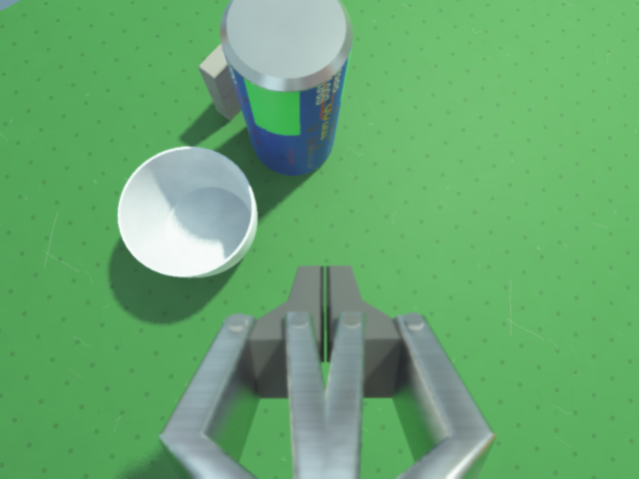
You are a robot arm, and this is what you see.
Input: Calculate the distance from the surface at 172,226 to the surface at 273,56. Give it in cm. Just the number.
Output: 15.5
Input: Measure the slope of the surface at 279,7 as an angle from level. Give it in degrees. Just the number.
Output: 0
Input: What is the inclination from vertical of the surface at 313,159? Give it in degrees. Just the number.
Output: 0
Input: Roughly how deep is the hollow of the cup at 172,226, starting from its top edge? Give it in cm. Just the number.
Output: 5.4
